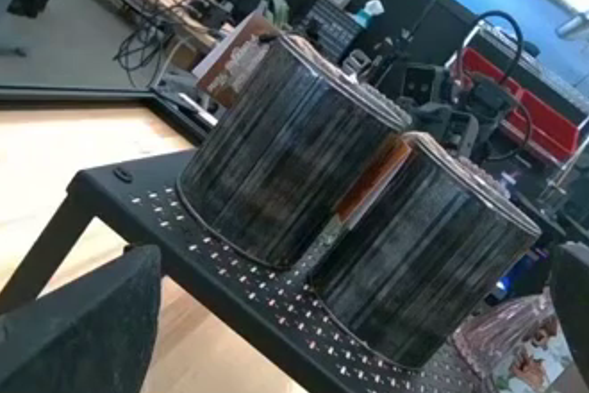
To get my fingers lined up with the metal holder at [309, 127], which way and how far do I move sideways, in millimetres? 12 millimetres left to line up with the metal holder at [309, 127].
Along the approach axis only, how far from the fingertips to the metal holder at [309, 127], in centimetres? I'd say 15.1 centimetres.
